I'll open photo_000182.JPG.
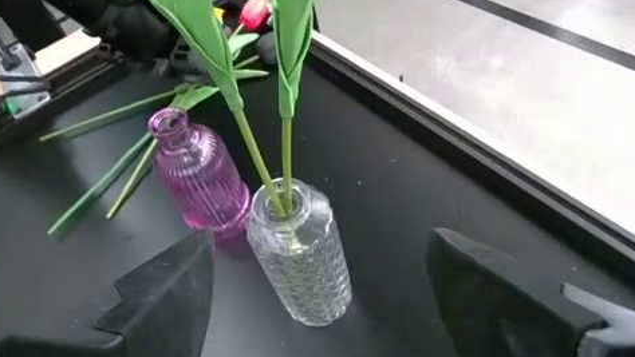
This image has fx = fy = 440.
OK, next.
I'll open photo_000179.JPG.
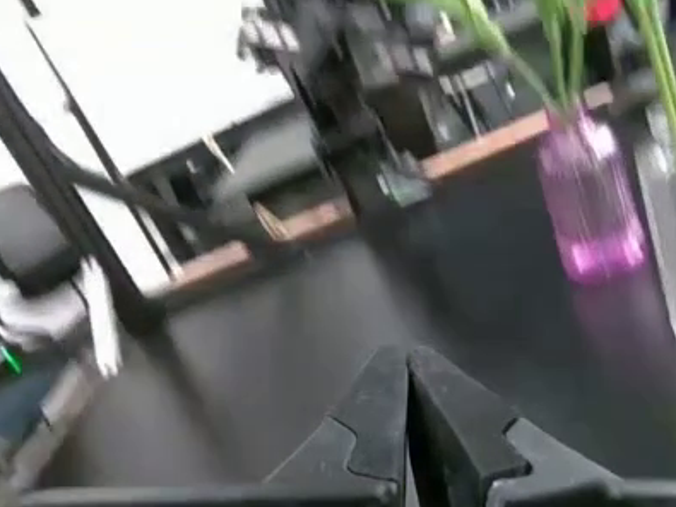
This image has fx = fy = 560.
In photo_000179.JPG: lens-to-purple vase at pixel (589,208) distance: 40 centimeters
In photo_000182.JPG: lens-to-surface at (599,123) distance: 150 centimeters
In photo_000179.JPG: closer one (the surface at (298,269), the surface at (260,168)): The surface at (298,269)
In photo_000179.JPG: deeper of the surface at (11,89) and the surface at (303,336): The surface at (11,89)
